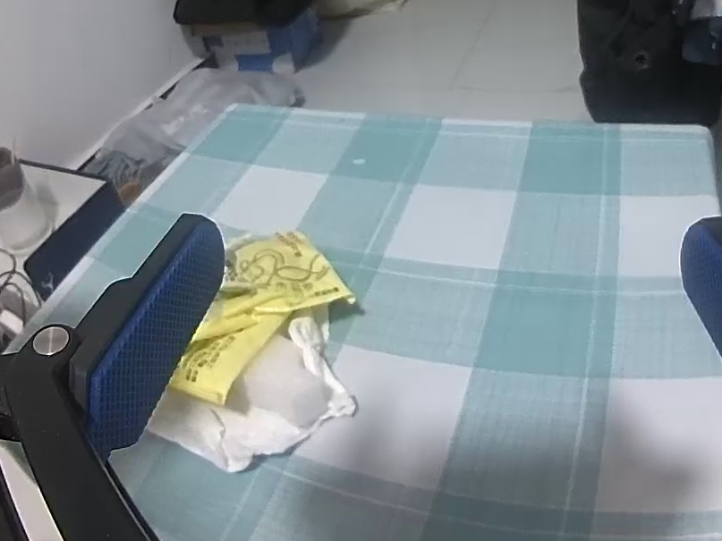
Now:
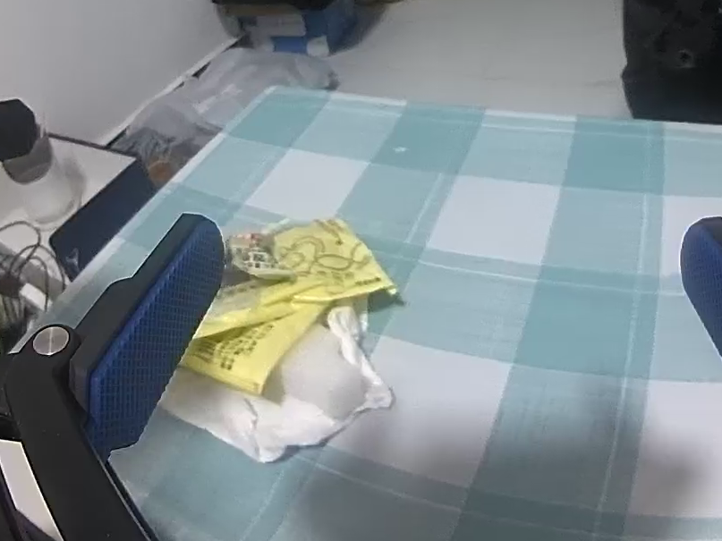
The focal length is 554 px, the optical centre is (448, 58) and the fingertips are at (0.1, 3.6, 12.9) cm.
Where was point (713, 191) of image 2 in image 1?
[672, 190]
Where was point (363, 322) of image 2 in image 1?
[324, 332]
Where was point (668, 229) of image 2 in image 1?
[626, 229]
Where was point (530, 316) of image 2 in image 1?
[490, 321]
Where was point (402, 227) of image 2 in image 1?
[362, 238]
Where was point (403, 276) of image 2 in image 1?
[364, 286]
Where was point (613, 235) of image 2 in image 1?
[572, 238]
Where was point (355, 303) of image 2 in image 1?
[315, 313]
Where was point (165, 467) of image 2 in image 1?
[137, 479]
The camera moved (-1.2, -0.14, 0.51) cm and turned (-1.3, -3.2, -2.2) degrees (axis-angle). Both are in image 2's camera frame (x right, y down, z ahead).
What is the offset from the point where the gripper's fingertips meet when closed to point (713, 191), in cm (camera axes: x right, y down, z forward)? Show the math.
In image 1: (672, 190)
Lens distortion: too large to triangulate
Depth: about 32.9 cm
Right of the camera: about 17.5 cm
Down from the camera: about 8.9 cm
From the fingertips = (right, down, depth) - fingertips = (17.5, 8.9, 32.9) - (0.1, 3.6, 12.9) = (17.4, 5.3, 20.0) cm
If I closed now, would that point be between the fingertips? no
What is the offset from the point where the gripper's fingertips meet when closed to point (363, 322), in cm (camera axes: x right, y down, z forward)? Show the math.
In image 1: (324, 332)
Lens distortion: too large to triangulate
Depth: about 27.6 cm
Right of the camera: about -4.7 cm
Down from the camera: about 14.5 cm
From the fingertips = (right, down, depth) - fingertips = (-4.7, 14.5, 27.6) - (0.1, 3.6, 12.9) = (-4.8, 10.9, 14.7) cm
If I closed now, would that point be between the fingertips? no
